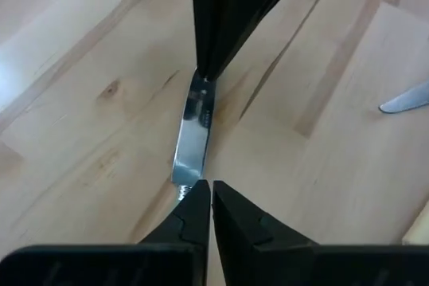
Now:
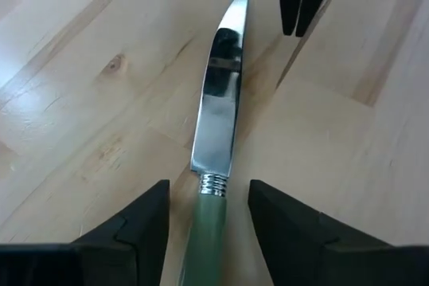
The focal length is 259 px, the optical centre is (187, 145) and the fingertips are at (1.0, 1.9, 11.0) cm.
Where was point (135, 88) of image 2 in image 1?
[129, 111]
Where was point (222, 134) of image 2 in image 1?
[196, 154]
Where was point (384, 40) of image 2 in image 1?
[320, 86]
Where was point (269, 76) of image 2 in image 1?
[235, 108]
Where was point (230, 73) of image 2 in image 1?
[197, 103]
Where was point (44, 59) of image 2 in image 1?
[49, 80]
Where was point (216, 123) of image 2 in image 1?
[192, 146]
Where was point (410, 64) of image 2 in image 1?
[335, 107]
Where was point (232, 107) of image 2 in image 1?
[204, 131]
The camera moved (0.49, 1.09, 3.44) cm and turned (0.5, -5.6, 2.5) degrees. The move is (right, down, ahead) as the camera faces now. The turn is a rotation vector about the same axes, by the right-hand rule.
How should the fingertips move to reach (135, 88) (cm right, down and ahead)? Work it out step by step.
Same point in image 1: (129, 111)
Lens distortion: small
Without the rotation = (129, 111) rotated by (-0.5, 5.6, -2.5) degrees = (154, 116)
Disparity in y = 116 − 88 = 28 px
Pixels from centre = 116 − 145 = -29 px
Depth = (focal length × move down − pixels from centre × move ahead) / disparity = (259 × 1.09 − (-29) × 3.44) / 28 = (282.31 − (-99.76)) / 28 = 382.07 / 28 = 13.6 cm
Right of the camera = (x − centre x) × depth / focal length = (135 − 187) × 13.6 / 259 = -2.7 cm
Down from the camera = (y − centre y) × depth / focal length = (88 − 145) × 13.6 / 259 = -3.0 cm
From the fingertips = (right, down, depth) − fingertips = (-2.7, -3.0, 13.6) − (1.0, 1.9, 11.0) = (-3.7, -4.9, 2.6) cm
Between the fingers? no
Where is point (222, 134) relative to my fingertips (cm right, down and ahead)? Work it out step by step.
Same point in image 1: (196, 154)
Lens distortion: small
Without the rotation = (196, 154) rotated by (-0.5, 5.6, -2.5) degrees = (222, 155)
Disparity in y = 155 − 134 = 21 px
Pixels from centre = 155 − 145 = 10 px
Depth = (focal length × move down − pixels from centre × move ahead) / disparity = (259 × 1.09 − 10 × 3.44) / 21 = (282.31 − 34.4) / 21 = 247.91 / 21 = 11.8 cm
Right of the camera = (x − centre x) × depth / focal length = (222 − 187) × 11.8 / 259 = 1.6 cm
Down from the camera = (y − centre y) × depth / focal length = (134 − 145) × 11.8 / 259 = -0.5 cm
From the fingertips = (right, down, depth) − fingertips = (1.6, -0.5, 11.8) − (1.0, 1.9, 11.0) = (0.6, -2.4, 0.8) cm
Between the fingers? no
